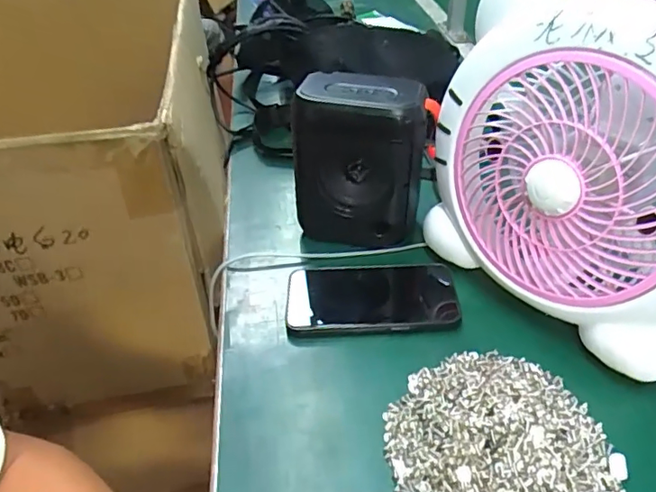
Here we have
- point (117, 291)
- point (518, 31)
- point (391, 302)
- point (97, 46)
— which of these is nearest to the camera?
point (518, 31)

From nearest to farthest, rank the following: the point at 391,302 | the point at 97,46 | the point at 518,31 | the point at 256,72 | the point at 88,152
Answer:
the point at 518,31 < the point at 88,152 < the point at 391,302 < the point at 256,72 < the point at 97,46

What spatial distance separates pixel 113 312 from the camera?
53.2cm

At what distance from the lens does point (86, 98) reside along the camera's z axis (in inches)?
36.68

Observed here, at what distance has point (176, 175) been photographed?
47.0cm

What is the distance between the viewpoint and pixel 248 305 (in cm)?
48.1

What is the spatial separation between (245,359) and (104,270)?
6.33 inches

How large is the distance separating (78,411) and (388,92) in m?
0.480

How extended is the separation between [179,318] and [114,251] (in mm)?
104

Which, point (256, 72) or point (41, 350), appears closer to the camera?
point (41, 350)

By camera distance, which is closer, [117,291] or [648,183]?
[648,183]

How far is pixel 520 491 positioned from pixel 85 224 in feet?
1.275

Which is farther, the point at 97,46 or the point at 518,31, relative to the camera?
the point at 97,46

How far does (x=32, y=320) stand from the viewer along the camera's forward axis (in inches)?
20.57

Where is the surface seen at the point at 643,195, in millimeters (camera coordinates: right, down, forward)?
(255, -41, 408)

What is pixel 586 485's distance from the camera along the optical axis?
337 millimetres

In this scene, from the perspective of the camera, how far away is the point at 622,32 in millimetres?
319

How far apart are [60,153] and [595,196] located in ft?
1.286

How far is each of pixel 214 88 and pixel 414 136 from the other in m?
0.385

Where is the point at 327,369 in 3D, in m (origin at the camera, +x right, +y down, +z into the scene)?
(0.001, 0.097, 0.428)

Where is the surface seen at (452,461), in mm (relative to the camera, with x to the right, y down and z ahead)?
(82, 141, 348)

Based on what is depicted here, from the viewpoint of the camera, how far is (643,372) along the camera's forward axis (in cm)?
39.1

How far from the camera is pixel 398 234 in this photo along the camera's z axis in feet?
1.701
